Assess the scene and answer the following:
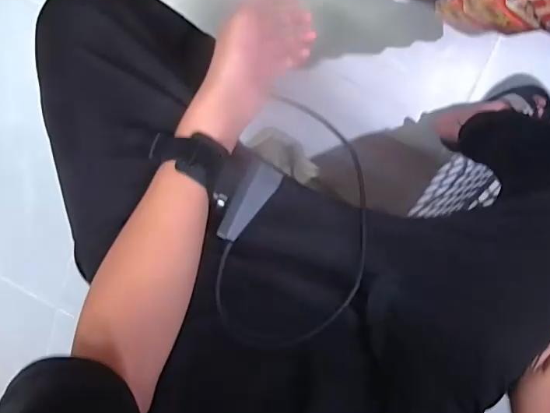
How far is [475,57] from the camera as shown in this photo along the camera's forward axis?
880 millimetres

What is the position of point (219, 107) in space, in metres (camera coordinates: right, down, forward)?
(-0.044, -0.076, 0.363)

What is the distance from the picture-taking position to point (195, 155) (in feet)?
1.149

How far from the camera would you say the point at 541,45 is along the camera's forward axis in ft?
2.840

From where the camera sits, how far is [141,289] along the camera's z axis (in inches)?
12.64

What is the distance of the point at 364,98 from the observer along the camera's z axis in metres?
0.873

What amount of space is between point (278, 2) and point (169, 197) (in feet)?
0.713

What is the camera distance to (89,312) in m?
0.321

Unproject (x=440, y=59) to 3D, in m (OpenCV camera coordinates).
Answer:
(0.321, -0.291, 0.873)

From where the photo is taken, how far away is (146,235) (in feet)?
1.070

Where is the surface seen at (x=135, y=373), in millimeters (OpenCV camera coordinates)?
(-99, 114, 309)

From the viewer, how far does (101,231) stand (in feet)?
1.257

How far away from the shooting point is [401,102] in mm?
888
